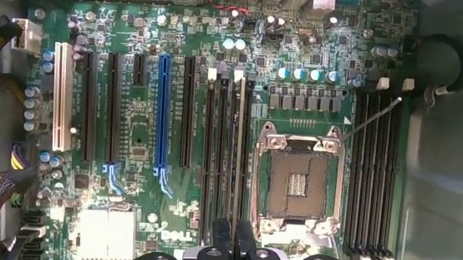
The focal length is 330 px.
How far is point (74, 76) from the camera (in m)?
0.27
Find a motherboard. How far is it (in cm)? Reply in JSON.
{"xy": [174, 117], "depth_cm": 27.2}
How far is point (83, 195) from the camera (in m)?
0.28
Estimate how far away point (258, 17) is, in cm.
26.6
